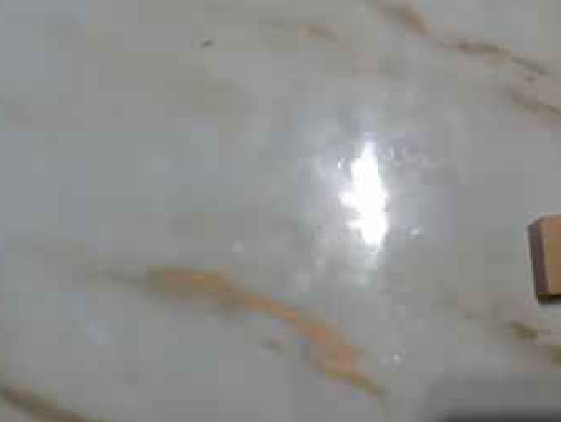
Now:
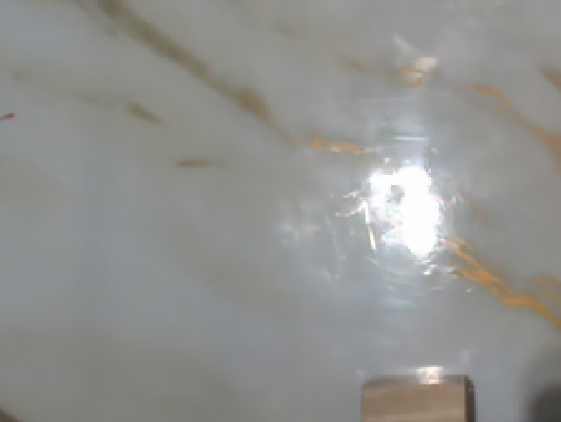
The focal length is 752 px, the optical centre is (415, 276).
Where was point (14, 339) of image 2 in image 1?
[232, 224]
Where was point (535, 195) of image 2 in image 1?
out of view
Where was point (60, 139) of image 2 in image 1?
[254, 58]
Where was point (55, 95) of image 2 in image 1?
[246, 23]
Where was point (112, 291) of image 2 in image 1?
[311, 177]
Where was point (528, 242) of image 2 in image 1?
out of view
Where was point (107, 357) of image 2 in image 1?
[312, 231]
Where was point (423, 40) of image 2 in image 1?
out of view
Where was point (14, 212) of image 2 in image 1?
[221, 121]
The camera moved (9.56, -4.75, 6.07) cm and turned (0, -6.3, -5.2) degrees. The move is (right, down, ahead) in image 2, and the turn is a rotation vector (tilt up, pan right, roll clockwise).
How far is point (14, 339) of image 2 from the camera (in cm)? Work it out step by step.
Same point in image 1: (232, 224)
Lens distortion: small
Without the rotation = (232, 224) rotated by (0, 6.3, 5.2) degrees = (323, 213)
Shift in x = 323 - 14 = 309 px
Pixels from centre = 323 - 415 = -92 px
Depth = (focal length * move right - pixels from centre * move ahead) / shift = (752 * 9.56 - (-92) * 6.07) / 309 = (7189.12 - (-558.44)) / 309 = 7747.56 / 309 = 25.1 cm
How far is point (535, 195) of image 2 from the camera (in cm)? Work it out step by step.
Same point in image 1: out of view, so can't triangulate
Depth by eye ≈ 24.2 cm
